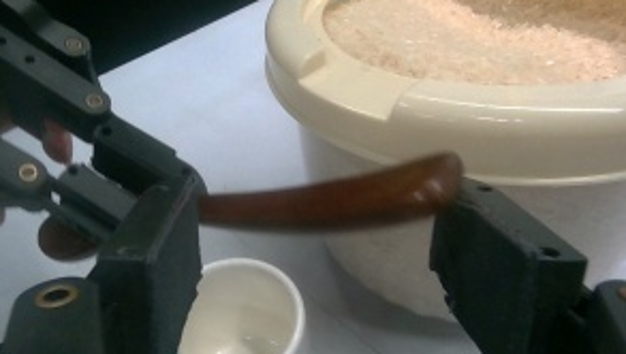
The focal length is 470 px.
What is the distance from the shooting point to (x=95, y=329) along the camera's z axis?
59 millimetres

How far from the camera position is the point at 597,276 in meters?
0.216

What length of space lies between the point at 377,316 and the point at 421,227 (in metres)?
0.092

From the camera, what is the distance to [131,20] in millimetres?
1119

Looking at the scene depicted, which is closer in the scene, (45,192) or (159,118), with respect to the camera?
(45,192)

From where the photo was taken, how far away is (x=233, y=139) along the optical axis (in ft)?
1.306

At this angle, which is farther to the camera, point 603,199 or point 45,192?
point 603,199

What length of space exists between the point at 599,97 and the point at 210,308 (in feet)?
0.578

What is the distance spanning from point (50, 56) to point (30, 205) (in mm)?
50

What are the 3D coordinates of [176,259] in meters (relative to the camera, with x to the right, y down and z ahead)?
(-0.024, 0.015, 0.080)

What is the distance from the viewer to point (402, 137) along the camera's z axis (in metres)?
0.151

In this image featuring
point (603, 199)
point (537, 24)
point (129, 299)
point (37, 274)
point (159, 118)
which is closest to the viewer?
point (129, 299)

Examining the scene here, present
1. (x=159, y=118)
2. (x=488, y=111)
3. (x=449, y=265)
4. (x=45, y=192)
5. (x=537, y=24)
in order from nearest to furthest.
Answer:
(x=449, y=265) < (x=45, y=192) < (x=488, y=111) < (x=537, y=24) < (x=159, y=118)

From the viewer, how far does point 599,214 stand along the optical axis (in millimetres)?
178

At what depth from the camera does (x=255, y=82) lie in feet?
1.523

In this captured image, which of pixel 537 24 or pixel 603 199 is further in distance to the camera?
pixel 537 24

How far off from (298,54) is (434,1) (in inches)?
4.46

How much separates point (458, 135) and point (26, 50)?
0.135m

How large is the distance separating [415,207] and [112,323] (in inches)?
2.34

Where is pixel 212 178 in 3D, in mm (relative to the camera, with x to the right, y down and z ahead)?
(-80, 1, 362)

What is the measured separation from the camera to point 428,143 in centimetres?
14.9

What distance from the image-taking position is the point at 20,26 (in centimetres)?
14.1

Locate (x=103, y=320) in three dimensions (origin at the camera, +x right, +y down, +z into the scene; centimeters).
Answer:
(-3.1, 2.1, 6.6)
